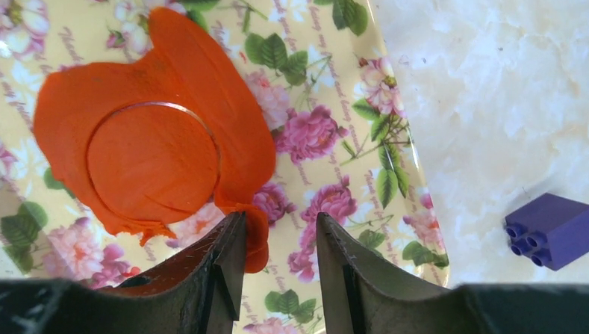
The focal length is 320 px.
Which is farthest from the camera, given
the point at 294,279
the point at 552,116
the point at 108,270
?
the point at 552,116

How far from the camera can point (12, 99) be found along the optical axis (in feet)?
0.504

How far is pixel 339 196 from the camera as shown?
201 mm

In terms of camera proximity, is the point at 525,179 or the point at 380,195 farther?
the point at 525,179

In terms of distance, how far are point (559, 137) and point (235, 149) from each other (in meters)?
0.231

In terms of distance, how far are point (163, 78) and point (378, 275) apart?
14.2 cm

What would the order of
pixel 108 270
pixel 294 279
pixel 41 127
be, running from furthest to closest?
1. pixel 294 279
2. pixel 108 270
3. pixel 41 127

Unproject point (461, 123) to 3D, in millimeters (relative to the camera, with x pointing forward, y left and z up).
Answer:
(215, -110, 29)

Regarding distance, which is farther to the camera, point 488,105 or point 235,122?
point 488,105

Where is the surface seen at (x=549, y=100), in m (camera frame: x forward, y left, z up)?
(0.226, -0.177, 0.046)

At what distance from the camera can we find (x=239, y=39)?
0.170 m

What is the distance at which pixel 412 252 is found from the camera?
0.223 m

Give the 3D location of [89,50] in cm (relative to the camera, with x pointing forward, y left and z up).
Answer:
(15.6, 10.0, 5.7)

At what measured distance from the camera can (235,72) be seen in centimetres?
17.1

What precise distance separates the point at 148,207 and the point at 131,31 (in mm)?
90

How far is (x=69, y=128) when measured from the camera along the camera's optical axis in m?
0.159

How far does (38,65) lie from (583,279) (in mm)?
409

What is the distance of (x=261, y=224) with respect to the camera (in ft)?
0.574

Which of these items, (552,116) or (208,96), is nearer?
(208,96)

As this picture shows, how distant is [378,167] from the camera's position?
0.668ft

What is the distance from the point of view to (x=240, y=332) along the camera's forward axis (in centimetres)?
20.4

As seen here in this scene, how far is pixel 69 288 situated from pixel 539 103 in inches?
10.95

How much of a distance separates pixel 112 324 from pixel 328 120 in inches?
6.39
